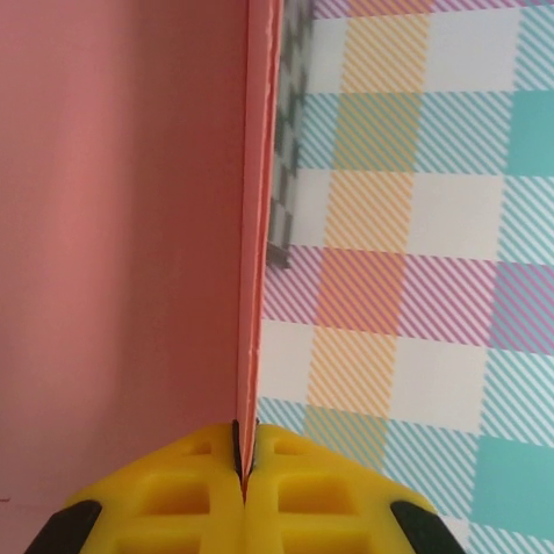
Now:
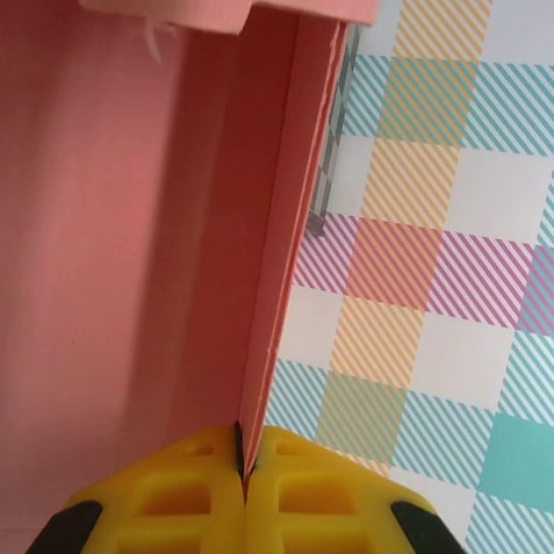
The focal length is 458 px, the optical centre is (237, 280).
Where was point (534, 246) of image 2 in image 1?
[496, 263]
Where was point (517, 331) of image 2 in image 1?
[490, 349]
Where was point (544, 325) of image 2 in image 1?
[516, 341]
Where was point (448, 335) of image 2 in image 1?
[422, 358]
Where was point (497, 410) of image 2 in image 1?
[480, 433]
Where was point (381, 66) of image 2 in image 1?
[330, 103]
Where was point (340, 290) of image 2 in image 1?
[311, 321]
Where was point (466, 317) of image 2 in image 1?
[438, 339]
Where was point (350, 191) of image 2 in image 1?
[311, 222]
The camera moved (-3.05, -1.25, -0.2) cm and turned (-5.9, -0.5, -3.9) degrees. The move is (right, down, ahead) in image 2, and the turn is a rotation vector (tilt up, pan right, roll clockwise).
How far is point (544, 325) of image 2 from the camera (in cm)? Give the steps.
In image 1: (516, 341)
Lens distortion: small
With the camera's turn undone = (516, 341) rotated by (5.9, 0.5, 3.9) degrees = (515, 313)
Shift in x = 515 - 544 = -29 px
Pixels from centre = 515 - 237 = 278 px
Depth = (focal length · move right - pixels from centre · move ahead) / shift = (458 · (-3.05) - 278 · (-0.2)) / (-29) = (-1396.9 - (-55.6)) / (-29) = -1341.3 / (-29) = 46.3 cm
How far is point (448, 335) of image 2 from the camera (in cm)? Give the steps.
In image 1: (422, 358)
Lens distortion: small
With the camera's turn undone = (422, 358) rotated by (5.9, 0.5, 3.9) degrees = (420, 323)
Shift in x = 420 - 448 = -28 px
Pixels from centre = 420 - 237 = 183 px
Depth = (focal length · move right - pixels from centre · move ahead) / shift = (458 · (-3.05) - 183 · (-0.2)) / (-28) = (-1396.9 - (-36.6)) / (-28) = -1360.3 / (-28) = 48.6 cm
